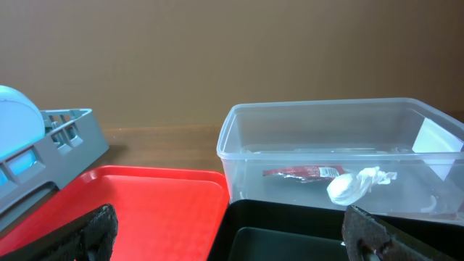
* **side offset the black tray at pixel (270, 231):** right: 51 mm
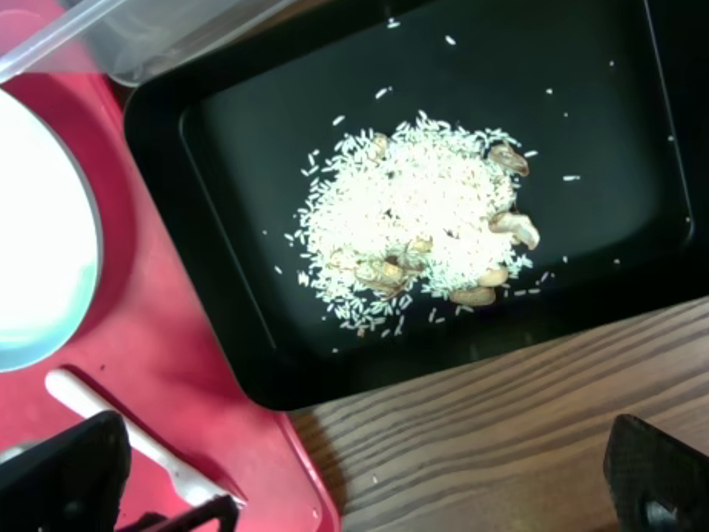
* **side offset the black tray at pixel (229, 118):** left: 77 mm
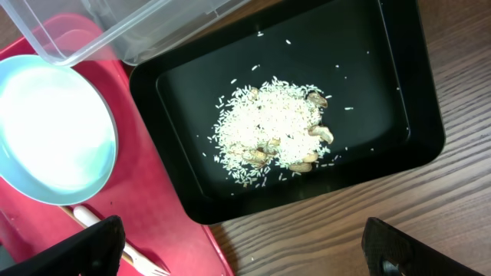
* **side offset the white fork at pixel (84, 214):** left: 214 mm
